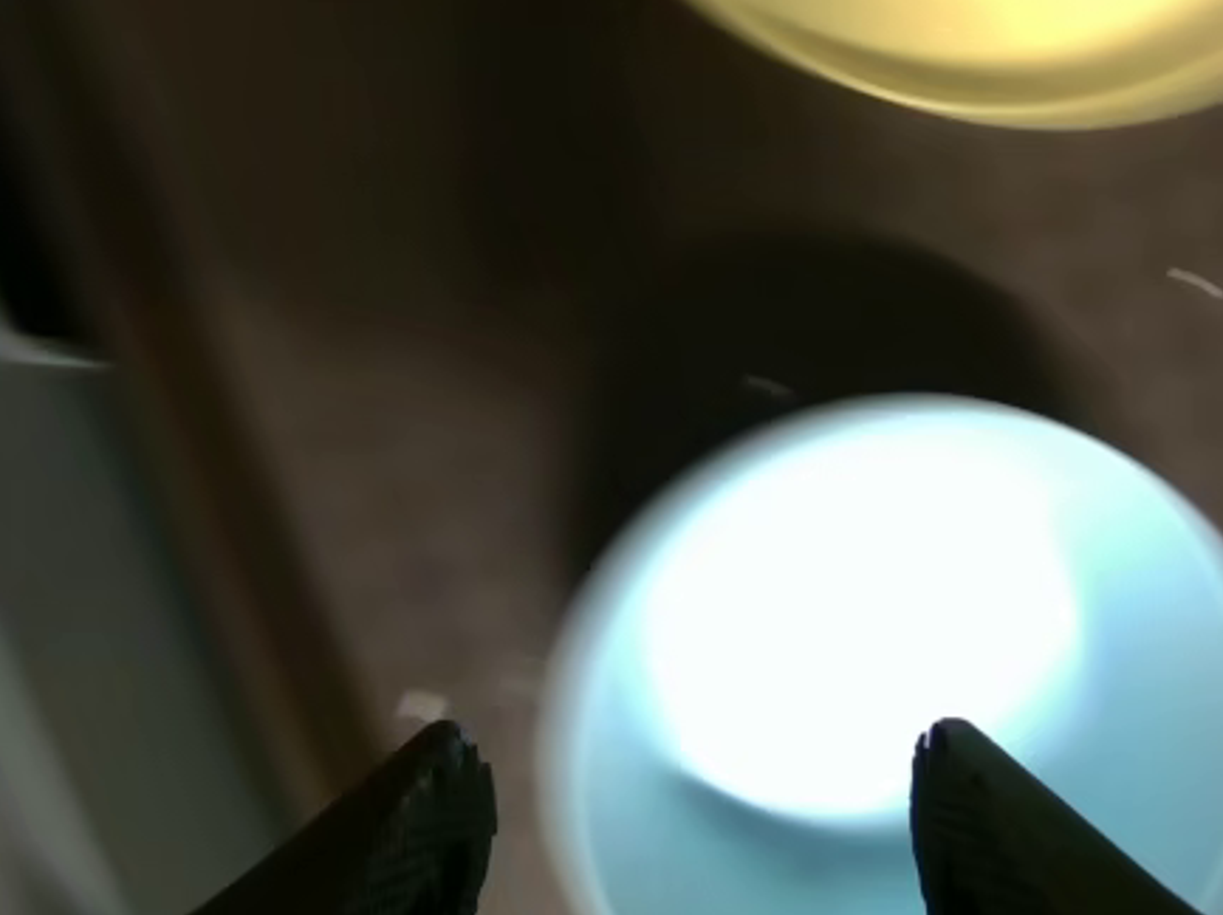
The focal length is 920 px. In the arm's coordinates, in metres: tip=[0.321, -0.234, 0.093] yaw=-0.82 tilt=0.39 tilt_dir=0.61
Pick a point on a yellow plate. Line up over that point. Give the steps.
Yellow plate: pixel (1009, 32)
Going straight down, the gripper lands at: (657, 578)
Gap right in the picture: about 0.070 m
Gap up in the picture: about 0.110 m
Picture right, in the arm's axes = (cos(yaw), sin(yaw)) = (cos(-0.82), sin(-0.82)) = (0.682, -0.731)
Picture up, in the arm's axes = (-sin(yaw), cos(yaw)) = (0.731, 0.682)
Move = gap right * picture right + gap up * picture up = 0.070 * (0.682, -0.731) + 0.110 * (0.731, 0.682) = (0.128, 0.024) m
New position = tip + move = (0.321, -0.234) + (0.128, 0.024) = (0.449, -0.210) m
Distance to move = sqrt(0.128^2 + 0.024^2) = 0.130 m
Lined up to begin with (within 0.02 m)? 0.130 >= 0.02, so no
